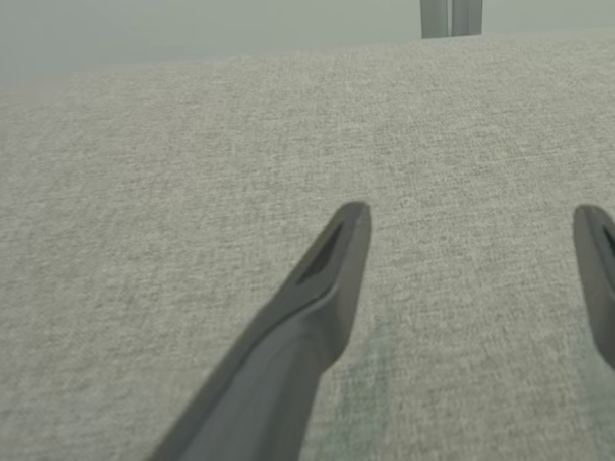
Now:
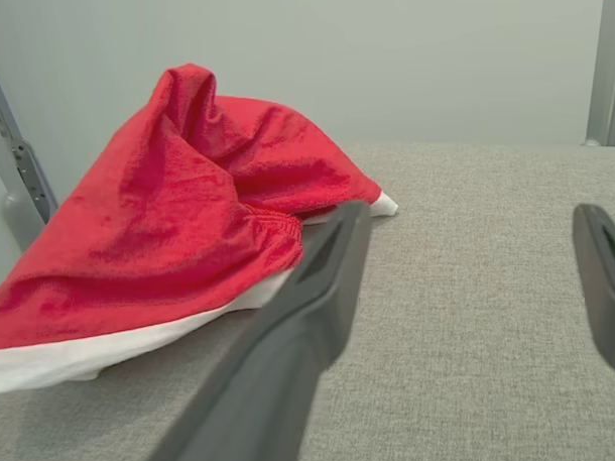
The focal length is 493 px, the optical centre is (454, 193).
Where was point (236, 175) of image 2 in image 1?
out of view
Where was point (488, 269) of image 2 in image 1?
[43, 385]
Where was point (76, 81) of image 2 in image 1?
out of view
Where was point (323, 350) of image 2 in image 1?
on the gripper
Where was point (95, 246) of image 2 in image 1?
out of view
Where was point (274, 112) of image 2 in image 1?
out of view
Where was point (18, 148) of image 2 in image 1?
out of view
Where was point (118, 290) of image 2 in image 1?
out of view
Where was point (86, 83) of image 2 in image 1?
out of view
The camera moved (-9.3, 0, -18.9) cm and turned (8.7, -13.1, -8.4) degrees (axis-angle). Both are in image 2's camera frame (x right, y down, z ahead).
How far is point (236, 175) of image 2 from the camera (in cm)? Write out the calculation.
In image 1: out of view, so can't triangulate
Estimated depth ≈ 29.3 cm
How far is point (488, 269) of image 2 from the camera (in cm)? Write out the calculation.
In image 1: (43, 385)
Lens distortion: too large to triangulate
Estimated depth ≈ 30.6 cm
